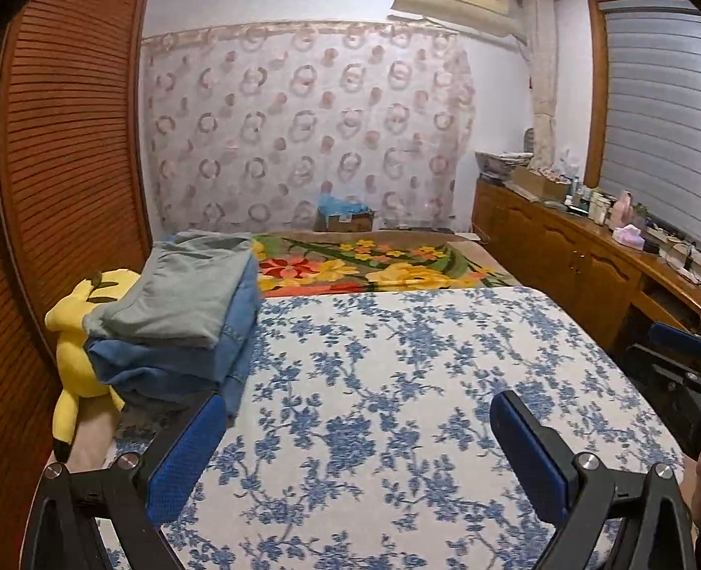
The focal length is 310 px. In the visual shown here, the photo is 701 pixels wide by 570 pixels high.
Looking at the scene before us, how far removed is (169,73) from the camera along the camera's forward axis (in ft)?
4.855

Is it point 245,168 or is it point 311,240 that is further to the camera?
point 245,168

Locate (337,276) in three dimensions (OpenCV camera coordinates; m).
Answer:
(-0.046, -0.031, 1.122)

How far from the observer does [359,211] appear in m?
1.968

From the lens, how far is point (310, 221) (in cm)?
209.2

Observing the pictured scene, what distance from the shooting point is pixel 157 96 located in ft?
5.035

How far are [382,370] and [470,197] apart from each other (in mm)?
2139

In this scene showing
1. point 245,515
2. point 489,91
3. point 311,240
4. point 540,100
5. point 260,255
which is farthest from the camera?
point 489,91

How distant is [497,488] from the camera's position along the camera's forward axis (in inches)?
8.17

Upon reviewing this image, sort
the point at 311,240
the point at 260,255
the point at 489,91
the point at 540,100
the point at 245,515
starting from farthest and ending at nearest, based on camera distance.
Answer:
the point at 489,91 → the point at 540,100 → the point at 311,240 → the point at 260,255 → the point at 245,515

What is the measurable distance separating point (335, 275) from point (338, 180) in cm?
109.4

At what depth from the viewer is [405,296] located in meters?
0.488

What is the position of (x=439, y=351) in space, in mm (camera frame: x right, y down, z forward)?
(109, 81, 372)

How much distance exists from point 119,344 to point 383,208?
79.50 inches

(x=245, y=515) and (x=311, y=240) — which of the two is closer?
(x=245, y=515)

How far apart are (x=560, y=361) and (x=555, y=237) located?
54.36 inches

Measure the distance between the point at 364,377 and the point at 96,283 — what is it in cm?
70.3

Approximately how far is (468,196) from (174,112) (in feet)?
6.994

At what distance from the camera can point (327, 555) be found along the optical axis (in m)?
0.163

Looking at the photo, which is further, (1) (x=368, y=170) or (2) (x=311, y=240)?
(1) (x=368, y=170)

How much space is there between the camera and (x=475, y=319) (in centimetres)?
43.5

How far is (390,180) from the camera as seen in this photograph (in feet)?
6.698

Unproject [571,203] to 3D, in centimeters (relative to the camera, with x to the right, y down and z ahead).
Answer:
(127.9, -50.0, 147.9)
